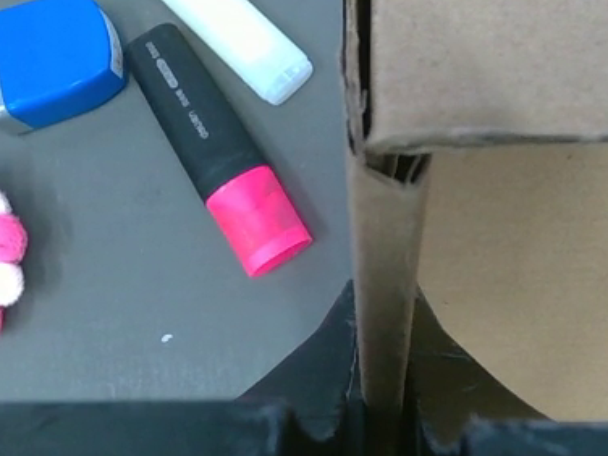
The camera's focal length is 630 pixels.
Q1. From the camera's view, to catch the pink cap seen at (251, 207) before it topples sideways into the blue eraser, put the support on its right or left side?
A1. Left

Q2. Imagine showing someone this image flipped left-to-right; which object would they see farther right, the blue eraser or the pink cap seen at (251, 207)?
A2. The blue eraser

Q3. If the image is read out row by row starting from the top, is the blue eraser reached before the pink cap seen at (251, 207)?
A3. Yes

